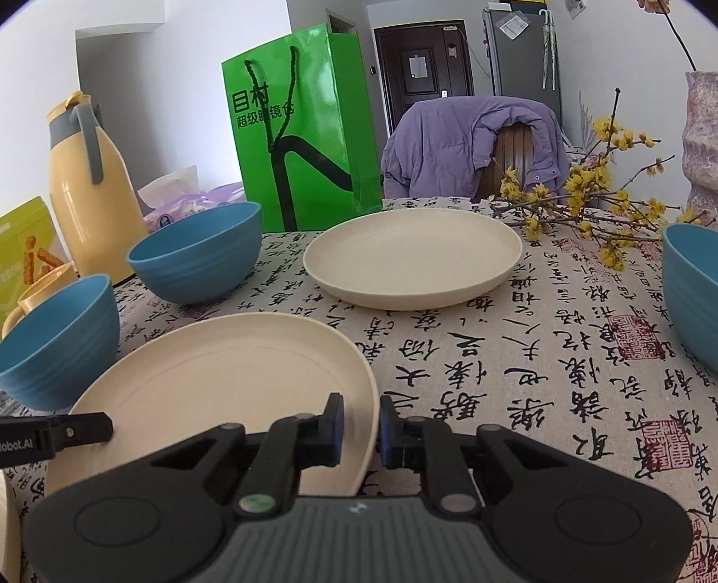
Measure the straight-line distance from the tabletop located at (519, 358) to pixel (510, 421). Round it.
Answer:
The direct distance between the tabletop located at (519, 358) and pixel (510, 421) works out to 0.05 m.
So which is further, pixel (500, 408) or the tabletop located at (519, 358)?
Answer:
From the camera's viewpoint, the farther of pixel (500, 408) and the tabletop located at (519, 358) is the tabletop located at (519, 358).
i need the depth for pixel (306, 383)
Round it.
Answer:
Along the camera's viewing axis, pixel (306, 383) is 0.18 m out.
How far apart, point to point, are pixel (466, 181) and pixel (306, 383)? Round it.
Answer:
A straight line from pixel (466, 181) to pixel (306, 383) would be 0.92 m long.
For this image, is the camera closer to pixel (497, 87) or not, when compared with pixel (385, 281)? Write 1 for yes and 0 for no.
Answer:
0
Estimate depth: pixel (466, 181). Round it.
Answer:
Relative to the camera, pixel (466, 181) sits at a depth of 0.94 m.
